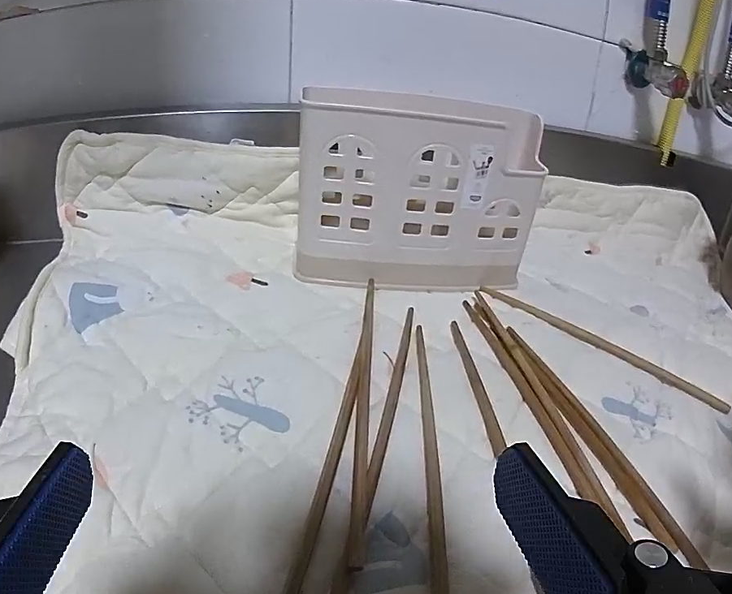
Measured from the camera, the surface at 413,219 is 14.5 in away.
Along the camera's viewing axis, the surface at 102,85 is 15.1 in out.
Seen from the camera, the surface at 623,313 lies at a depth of 16.3 in.
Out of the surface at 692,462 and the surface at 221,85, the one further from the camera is the surface at 221,85.
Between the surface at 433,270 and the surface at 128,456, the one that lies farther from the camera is the surface at 433,270.
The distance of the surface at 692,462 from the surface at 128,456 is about 13.9 in.
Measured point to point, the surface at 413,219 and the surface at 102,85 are 12.0 in apart.
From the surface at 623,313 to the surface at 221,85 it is 16.5 in.
